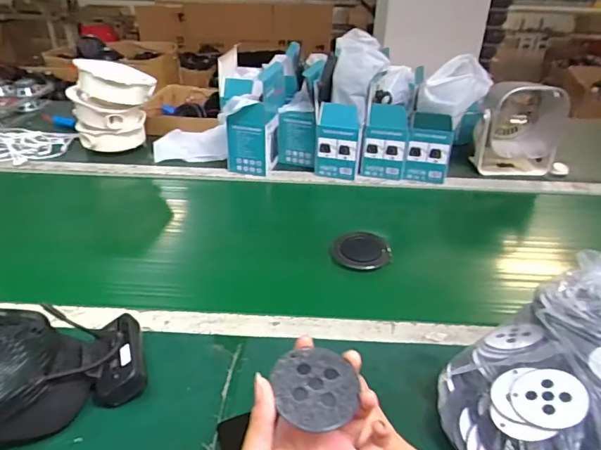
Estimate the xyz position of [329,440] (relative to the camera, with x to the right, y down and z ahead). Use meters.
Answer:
(0.021, 0.159, 0.343)

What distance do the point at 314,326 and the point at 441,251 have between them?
425mm

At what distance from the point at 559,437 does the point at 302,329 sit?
296 millimetres

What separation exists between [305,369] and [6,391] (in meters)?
0.29

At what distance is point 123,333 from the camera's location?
51.1cm

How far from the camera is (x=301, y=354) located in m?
0.34

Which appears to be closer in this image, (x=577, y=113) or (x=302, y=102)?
(x=302, y=102)

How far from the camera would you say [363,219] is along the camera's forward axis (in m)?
0.98

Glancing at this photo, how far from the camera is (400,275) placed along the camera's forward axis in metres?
1.00

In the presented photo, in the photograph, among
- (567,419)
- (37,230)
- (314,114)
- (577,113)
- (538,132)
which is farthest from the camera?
(577,113)

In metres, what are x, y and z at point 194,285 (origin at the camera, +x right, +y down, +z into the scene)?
(-0.283, 0.161, 1.246)

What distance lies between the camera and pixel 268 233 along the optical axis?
3.586 ft

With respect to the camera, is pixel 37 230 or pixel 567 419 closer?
pixel 567 419

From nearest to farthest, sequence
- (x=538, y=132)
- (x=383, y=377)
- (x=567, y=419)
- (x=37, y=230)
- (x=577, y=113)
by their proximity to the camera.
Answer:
(x=567, y=419) < (x=383, y=377) < (x=538, y=132) < (x=37, y=230) < (x=577, y=113)

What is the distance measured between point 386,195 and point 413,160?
0.09 metres

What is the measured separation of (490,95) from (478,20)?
128.1 cm

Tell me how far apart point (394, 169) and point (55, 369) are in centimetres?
69.9

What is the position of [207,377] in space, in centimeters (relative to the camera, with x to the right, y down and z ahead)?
(-10.5, 17.1, 52.4)

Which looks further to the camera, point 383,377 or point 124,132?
point 124,132

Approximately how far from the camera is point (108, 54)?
2.07 m

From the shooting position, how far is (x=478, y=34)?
6.874ft

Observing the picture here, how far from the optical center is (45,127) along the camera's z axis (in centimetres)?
113.0

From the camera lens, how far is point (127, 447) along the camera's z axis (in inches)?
17.70
